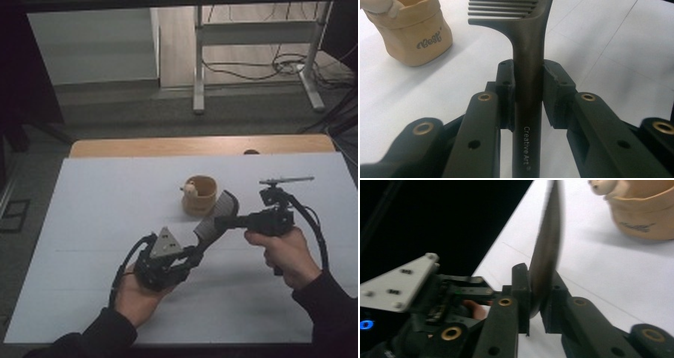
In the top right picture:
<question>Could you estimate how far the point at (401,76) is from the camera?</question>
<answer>212 mm</answer>
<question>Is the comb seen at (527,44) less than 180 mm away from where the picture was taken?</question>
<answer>yes</answer>
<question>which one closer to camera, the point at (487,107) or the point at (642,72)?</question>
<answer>the point at (487,107)</answer>
